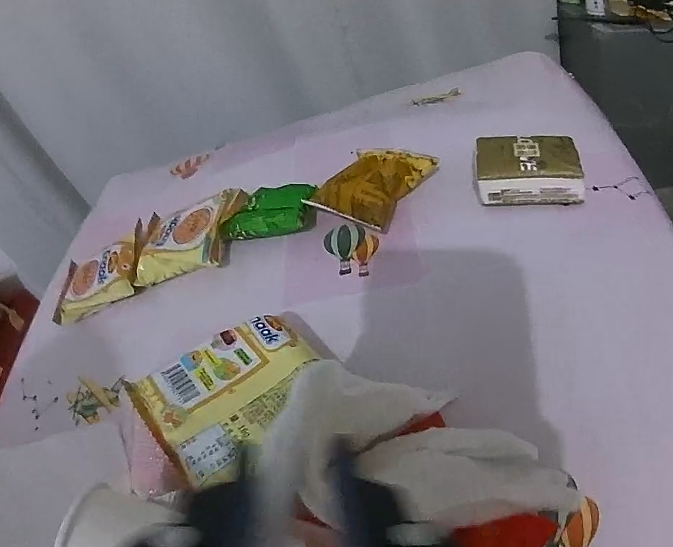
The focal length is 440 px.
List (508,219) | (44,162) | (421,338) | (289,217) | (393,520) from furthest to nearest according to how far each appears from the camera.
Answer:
(44,162) > (289,217) > (508,219) > (421,338) > (393,520)

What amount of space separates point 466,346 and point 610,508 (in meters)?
0.12

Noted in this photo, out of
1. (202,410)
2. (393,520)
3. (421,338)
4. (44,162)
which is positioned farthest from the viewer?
(44,162)

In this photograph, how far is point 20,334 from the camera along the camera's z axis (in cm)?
94.3

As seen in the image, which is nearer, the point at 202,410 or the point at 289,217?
the point at 202,410

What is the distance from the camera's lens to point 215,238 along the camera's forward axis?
0.34 metres

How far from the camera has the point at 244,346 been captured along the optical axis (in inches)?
8.78

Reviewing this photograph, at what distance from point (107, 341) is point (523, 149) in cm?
35.6

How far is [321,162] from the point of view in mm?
396

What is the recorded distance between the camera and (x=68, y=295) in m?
0.37

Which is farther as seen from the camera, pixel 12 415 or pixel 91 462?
pixel 12 415

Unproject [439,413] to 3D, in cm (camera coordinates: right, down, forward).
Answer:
(5.0, 6.5, 20.0)

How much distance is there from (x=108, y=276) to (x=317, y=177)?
21.0 centimetres

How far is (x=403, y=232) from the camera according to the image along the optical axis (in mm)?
304

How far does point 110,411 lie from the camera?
0.28 metres

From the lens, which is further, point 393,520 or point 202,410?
point 202,410

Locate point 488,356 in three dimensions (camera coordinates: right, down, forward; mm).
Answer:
(82, 42, 224)

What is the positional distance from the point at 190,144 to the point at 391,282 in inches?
30.17

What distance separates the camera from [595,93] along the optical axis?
0.71 m

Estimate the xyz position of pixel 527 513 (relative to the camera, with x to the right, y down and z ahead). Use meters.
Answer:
(0.072, 0.083, 0.133)

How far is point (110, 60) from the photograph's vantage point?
73.6cm

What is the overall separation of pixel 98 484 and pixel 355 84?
2.683ft

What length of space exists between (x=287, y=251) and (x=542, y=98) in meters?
0.29
